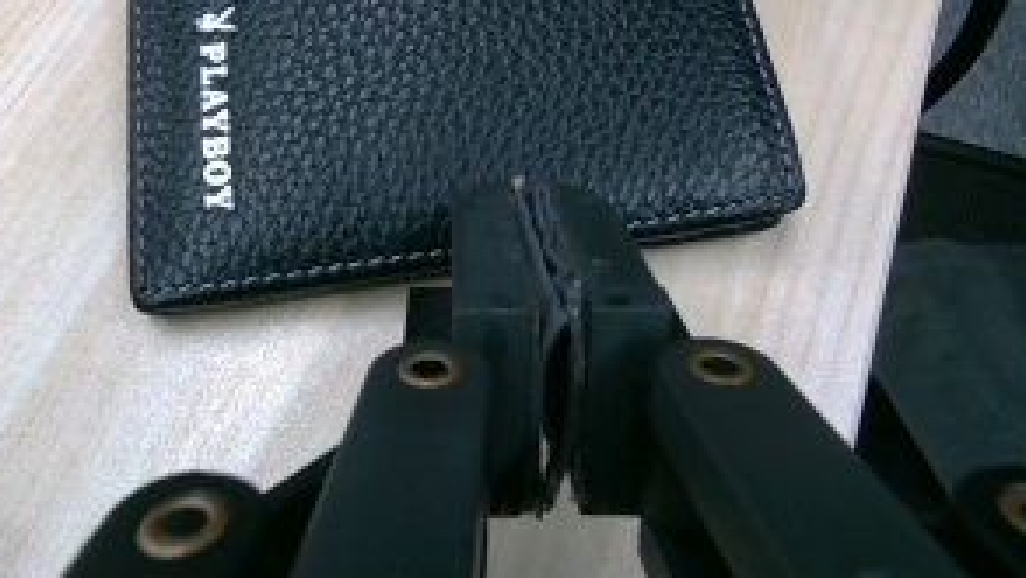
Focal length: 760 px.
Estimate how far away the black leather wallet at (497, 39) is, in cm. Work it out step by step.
Real span ≈ 9.9 cm
Edges: (129, 42), (760, 37)
Span in the image = √((760 − 129)² + (42 − 37)²) = 631 px
Depth = focal length × real span / span in the image = 760 × 9.9 / 631 = 11.9 cm
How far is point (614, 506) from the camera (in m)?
0.073
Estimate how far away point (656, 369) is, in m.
0.067
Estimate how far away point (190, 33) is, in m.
0.119
